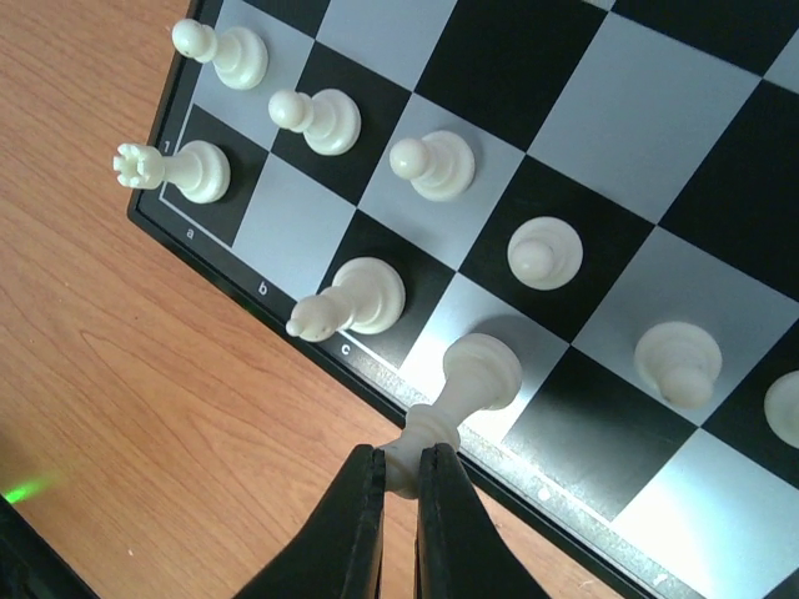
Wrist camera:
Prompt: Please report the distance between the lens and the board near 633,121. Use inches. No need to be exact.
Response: 4 in.

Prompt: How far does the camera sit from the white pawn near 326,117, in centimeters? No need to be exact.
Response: 12 cm.

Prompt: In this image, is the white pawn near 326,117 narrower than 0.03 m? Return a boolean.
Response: True

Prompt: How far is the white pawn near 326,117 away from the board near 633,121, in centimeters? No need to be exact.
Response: 7 cm.

